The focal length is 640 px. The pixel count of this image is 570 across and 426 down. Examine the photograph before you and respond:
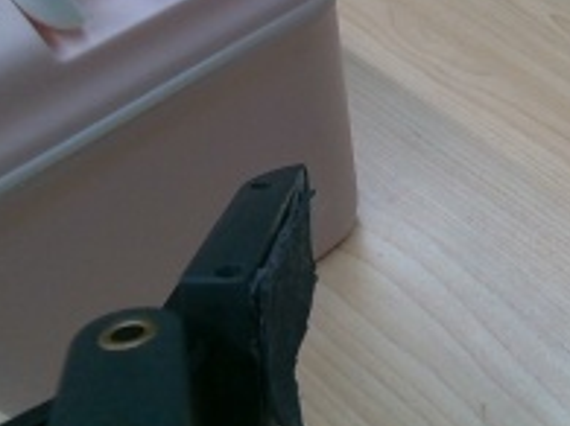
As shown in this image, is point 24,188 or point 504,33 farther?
point 504,33

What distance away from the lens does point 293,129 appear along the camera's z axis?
0.20 meters

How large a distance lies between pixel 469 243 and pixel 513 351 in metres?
0.05

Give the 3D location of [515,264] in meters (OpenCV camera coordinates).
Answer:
(0.096, 0.022, 0.255)

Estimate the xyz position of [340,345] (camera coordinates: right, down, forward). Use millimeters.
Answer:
(22, 51, 251)

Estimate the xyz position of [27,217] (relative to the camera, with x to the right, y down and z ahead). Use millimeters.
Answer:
(-59, 1, 163)

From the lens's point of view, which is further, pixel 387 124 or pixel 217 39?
pixel 387 124

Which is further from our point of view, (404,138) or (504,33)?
(504,33)

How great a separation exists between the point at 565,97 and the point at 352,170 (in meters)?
0.13

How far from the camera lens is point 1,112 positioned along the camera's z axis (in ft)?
0.47

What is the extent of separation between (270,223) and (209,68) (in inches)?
3.47

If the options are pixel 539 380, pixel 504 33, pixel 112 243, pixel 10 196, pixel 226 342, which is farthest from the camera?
pixel 504 33

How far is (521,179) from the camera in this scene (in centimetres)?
27.7

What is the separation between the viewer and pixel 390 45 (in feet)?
1.12

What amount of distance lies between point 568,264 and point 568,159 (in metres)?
0.06

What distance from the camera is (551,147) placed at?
284 millimetres

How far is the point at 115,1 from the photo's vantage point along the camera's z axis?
152mm

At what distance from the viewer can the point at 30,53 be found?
142 millimetres

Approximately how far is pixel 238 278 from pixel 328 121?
144mm

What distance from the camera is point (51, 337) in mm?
198

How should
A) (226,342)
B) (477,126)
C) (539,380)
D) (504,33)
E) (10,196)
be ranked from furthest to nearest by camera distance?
(504,33)
(477,126)
(539,380)
(10,196)
(226,342)

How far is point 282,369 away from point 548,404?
178mm

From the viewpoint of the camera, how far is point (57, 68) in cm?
14.5
